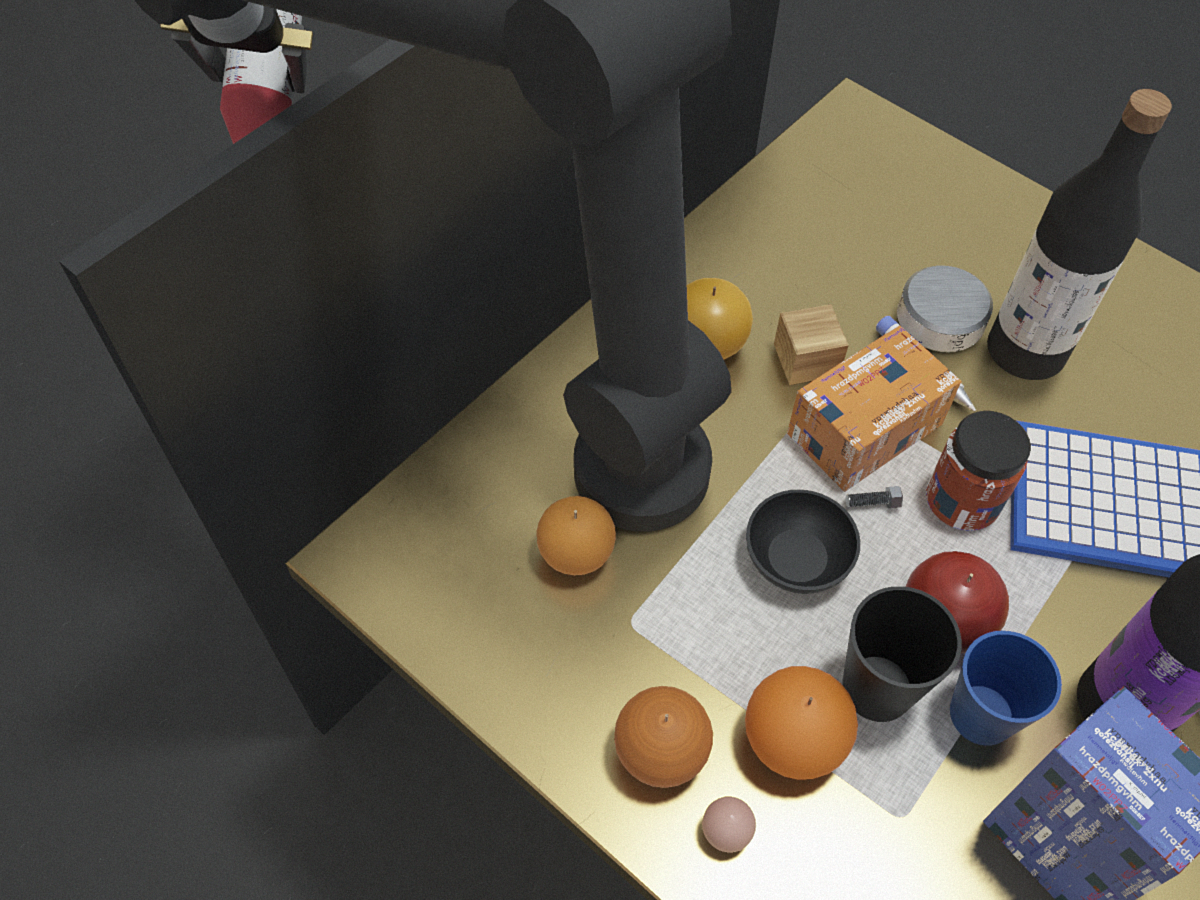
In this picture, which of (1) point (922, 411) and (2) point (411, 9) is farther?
(1) point (922, 411)

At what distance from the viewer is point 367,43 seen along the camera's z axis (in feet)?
7.59

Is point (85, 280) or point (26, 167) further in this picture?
point (26, 167)

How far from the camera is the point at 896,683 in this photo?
33.97 inches

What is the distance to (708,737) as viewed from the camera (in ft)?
2.93

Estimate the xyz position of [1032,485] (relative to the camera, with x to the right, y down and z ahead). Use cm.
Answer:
(37.7, 3.1, 105.3)

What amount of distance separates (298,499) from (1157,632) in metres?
0.78

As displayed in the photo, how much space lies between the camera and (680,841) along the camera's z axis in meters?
0.90

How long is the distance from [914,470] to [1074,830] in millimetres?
363

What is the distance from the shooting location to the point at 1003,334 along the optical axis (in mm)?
1119

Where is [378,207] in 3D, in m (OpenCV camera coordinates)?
(-0.187, -0.205, 1.022)

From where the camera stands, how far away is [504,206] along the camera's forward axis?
3.852 feet

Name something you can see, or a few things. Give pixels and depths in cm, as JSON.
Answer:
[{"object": "bottle", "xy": [1077, 249], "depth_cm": 99.1}, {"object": "cup", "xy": [898, 651], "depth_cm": 96.4}]

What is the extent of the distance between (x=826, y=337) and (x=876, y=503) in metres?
0.16

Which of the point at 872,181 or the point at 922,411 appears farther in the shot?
the point at 872,181

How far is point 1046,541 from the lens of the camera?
1.03 m

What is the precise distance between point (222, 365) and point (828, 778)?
58.3 cm

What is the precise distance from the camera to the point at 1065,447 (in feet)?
3.53
